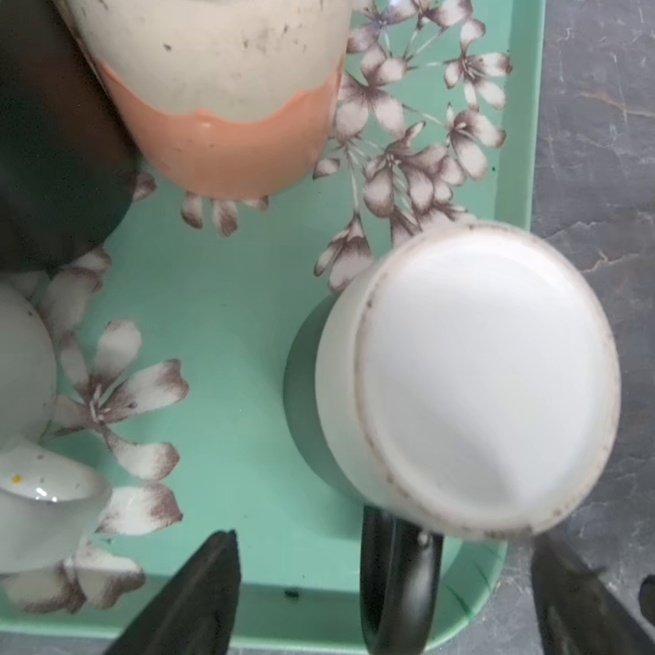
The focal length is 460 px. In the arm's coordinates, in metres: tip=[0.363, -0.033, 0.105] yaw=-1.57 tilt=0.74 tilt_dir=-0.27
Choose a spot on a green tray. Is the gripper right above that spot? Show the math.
Green tray: pixel (230, 315)
Where the gripper would land: (325, 484)
Gap right in the image ≈ -0.041 m
Gap up in the image ≈ 0.063 m
Image right, in the arm's axes = (cos(yaw), sin(yaw)) = (cos(-1.57), sin(-1.57)) = (0.001, -1.000)
Image up, in the arm's axes = (-sin(yaw), cos(yaw)) = (1.000, 0.001)
Move = gap right × image right + gap up × image up = -0.041 × (0.001, -1.000) + 0.063 × (1.000, 0.001) = (0.063, 0.041) m
New position = tip + move = (0.363, -0.033) + (0.063, 0.041) = (0.426, 0.008) m
Distance to move = √(0.063² + 0.041²) = 0.075 m
Lined up (within 0.02 m)? 0.075 ≥ 0.02, so no
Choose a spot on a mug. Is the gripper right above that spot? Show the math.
Mug: pixel (478, 385)
Where the gripper would land: (325, 484)
Gap right in the image ≈ 0.021 m
Gap up in the image ≈ 0.031 m
Image right, in the arm's axes = (cos(yaw), sin(yaw)) = (cos(-1.57), sin(-1.57)) = (0.001, -1.000)
Image up, in the arm's axes = (-sin(yaw), cos(yaw)) = (1.000, 0.001)
Move = gap right × image right + gap up × image up = 0.021 × (0.001, -1.000) + 0.031 × (1.000, 0.001) = (0.031, -0.021) m
New position = tip + move = (0.363, -0.033) + (0.031, -0.021) = (0.394, -0.054) m
Distance to move = √(0.031² + (-0.021)²) = 0.037 m
Lined up (within 0.02 m)? 0.037 ≥ 0.02, so no
